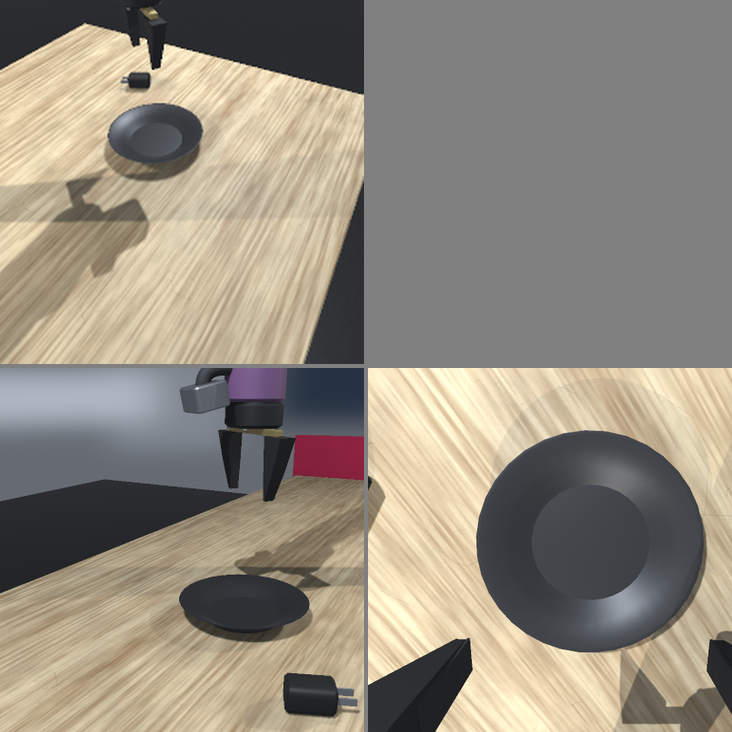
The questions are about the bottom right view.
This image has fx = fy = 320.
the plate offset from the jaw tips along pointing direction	5.5 inches
